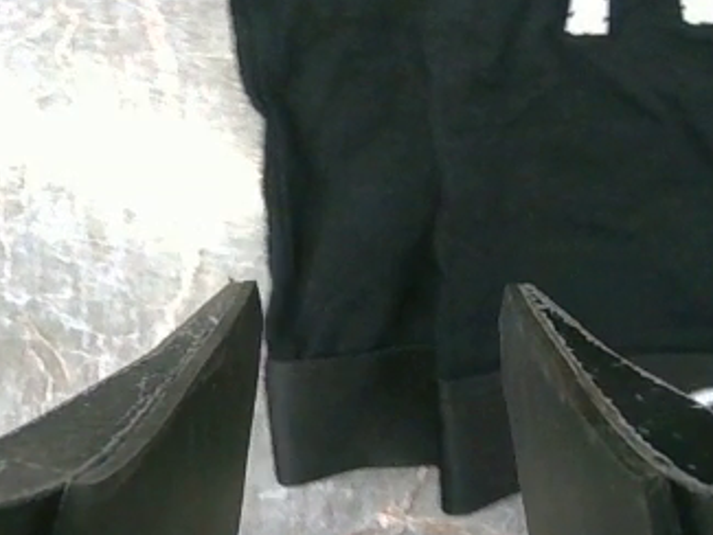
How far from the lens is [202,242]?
0.203m

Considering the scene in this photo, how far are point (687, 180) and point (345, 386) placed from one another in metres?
0.089

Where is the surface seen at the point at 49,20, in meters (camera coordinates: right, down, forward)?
(-0.069, -0.056, 0.192)

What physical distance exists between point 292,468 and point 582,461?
0.417 feet

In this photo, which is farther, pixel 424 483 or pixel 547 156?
pixel 424 483

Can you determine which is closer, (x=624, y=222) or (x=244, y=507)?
(x=624, y=222)

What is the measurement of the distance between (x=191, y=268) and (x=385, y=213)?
49mm

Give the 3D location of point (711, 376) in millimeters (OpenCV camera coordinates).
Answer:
(80, 24, 192)

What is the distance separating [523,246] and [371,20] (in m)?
0.060

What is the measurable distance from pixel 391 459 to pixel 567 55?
0.339ft

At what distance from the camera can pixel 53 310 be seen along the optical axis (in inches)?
8.20

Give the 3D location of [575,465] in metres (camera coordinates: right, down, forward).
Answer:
(0.024, 0.022, 0.097)

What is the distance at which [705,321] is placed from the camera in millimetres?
191

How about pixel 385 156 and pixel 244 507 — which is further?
pixel 244 507

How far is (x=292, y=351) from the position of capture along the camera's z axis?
19.9 centimetres

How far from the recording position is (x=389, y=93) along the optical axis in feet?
0.613

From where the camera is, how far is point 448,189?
188mm

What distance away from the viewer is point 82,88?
0.196 metres

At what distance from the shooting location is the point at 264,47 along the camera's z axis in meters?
0.187

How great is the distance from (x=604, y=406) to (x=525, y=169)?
3.94 inches

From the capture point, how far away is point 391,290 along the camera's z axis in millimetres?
193
